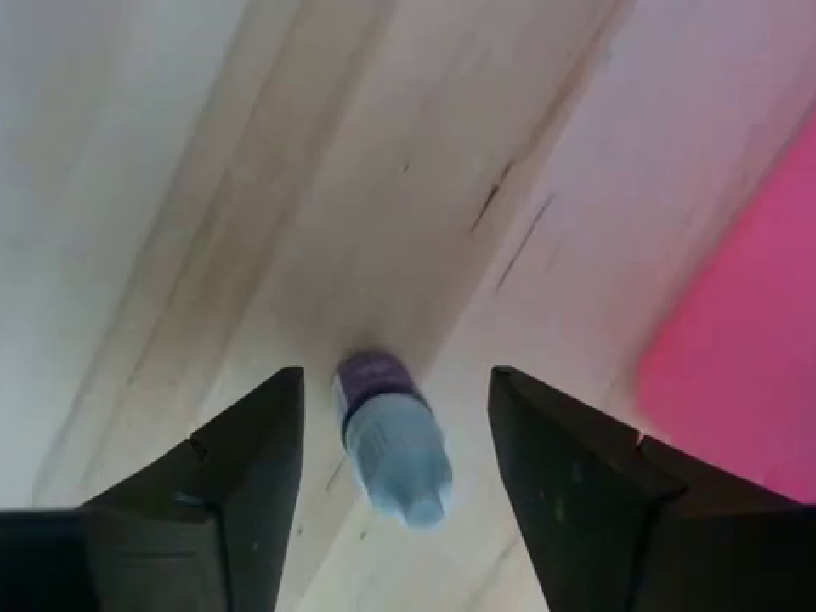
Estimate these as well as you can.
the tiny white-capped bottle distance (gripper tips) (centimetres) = 1.5
